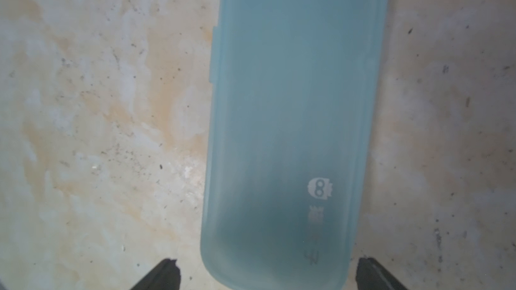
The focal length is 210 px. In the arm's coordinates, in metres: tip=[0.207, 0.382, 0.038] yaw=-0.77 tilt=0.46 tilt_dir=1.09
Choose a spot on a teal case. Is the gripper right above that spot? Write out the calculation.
Teal case: at (298, 32)
Going straight down, the gripper lands at: (274, 239)
Error right in the image: about 0.012 m
Error up in the image: about 0.101 m
Image right, in the arm's axes = (cos(yaw), sin(yaw)) = (cos(-0.77), sin(-0.77)) = (0.718, -0.696)
Image up, in the arm's axes = (-sin(yaw), cos(yaw)) = (0.696, 0.718)
Move = error right * image right + error up * image up = 0.012 * (0.718, -0.696) + 0.101 * (0.696, 0.718) = (0.079, 0.064) m
Goal = tip + move = (0.207, 0.382) + (0.079, 0.064) = (0.286, 0.446) m
Distance to move = sqrt(0.079^2 + 0.064^2) = 0.102 m
Lined up (within 0.02 m)? 0.102 >= 0.02, so no
